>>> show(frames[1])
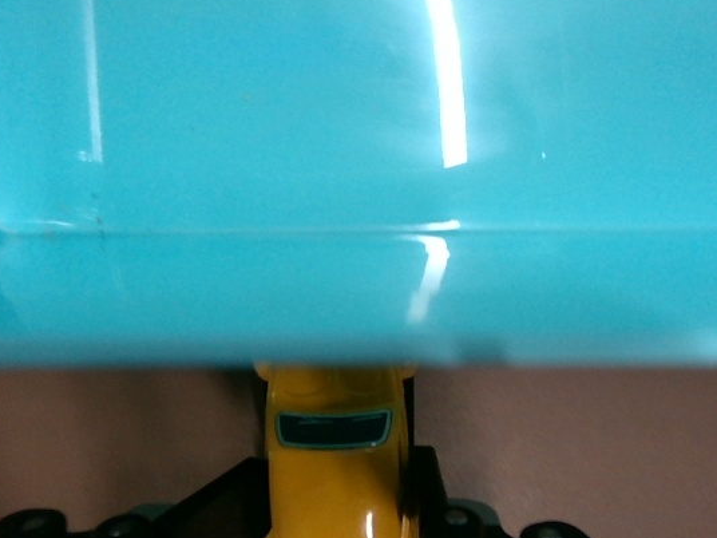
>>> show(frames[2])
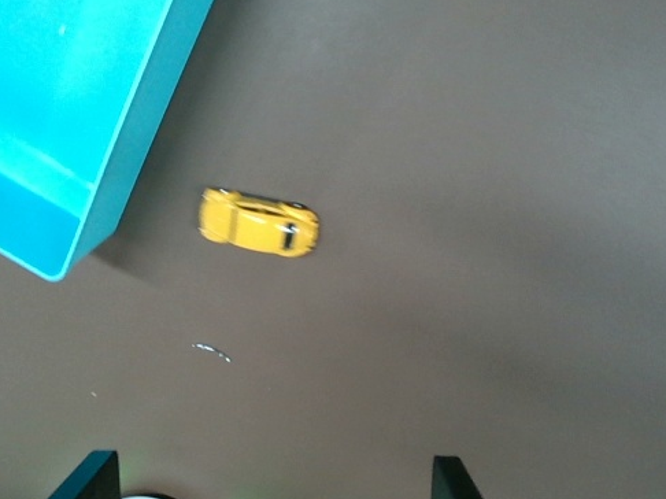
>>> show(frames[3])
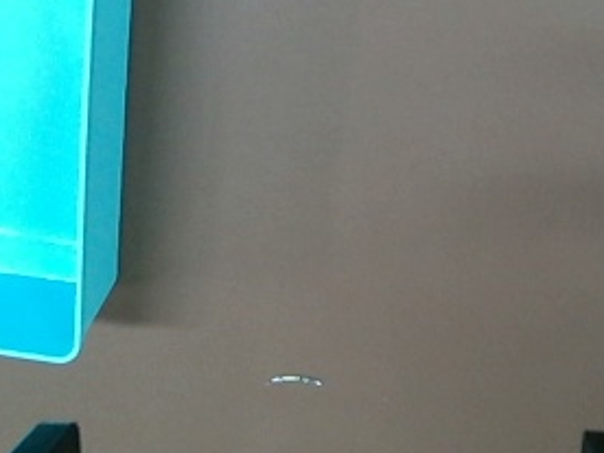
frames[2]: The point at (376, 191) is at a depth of 47.9 centimeters.
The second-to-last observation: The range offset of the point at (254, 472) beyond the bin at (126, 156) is 15.4 centimeters.
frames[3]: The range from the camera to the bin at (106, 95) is 56.1 centimeters.
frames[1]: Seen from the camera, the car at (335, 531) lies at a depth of 12.1 centimeters.
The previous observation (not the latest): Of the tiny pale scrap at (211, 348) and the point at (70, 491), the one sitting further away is the tiny pale scrap at (211, 348).
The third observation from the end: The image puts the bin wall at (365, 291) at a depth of 15.0 centimeters.
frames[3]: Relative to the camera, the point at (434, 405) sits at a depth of 66.5 centimeters.
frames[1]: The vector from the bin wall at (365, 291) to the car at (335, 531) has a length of 6.4 centimeters.
